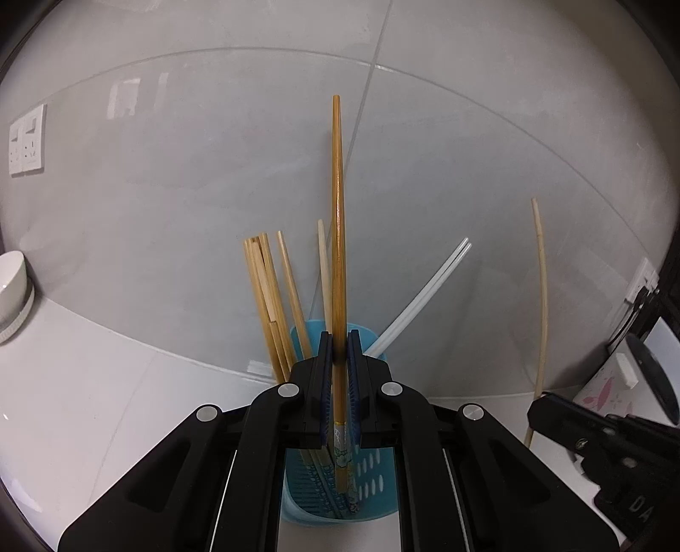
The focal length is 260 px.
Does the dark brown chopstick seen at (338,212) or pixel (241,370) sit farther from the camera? pixel (241,370)
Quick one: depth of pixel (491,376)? 300mm
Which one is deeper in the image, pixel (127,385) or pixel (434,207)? pixel (127,385)
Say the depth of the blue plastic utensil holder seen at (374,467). 159mm
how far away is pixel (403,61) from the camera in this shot 125mm
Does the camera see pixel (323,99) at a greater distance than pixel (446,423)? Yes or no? yes
